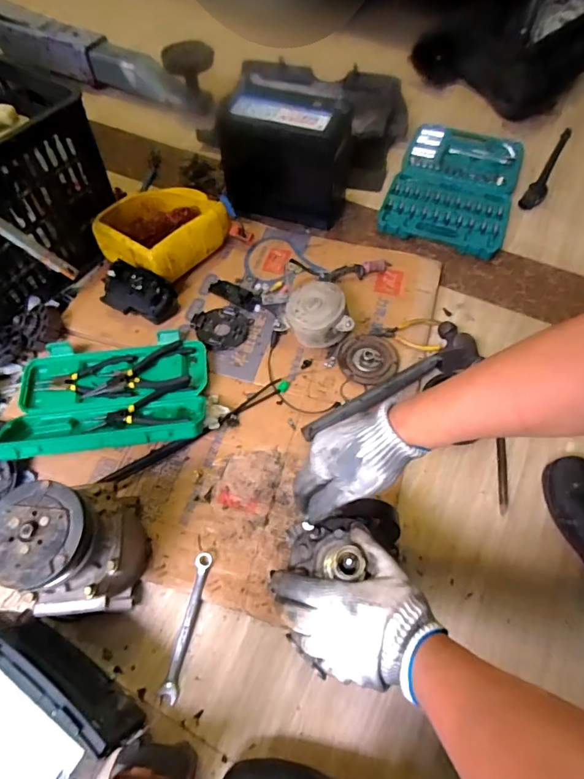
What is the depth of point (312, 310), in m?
0.755
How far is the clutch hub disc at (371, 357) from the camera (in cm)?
78.1
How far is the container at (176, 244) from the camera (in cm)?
88.9
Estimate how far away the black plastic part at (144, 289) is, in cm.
80.7
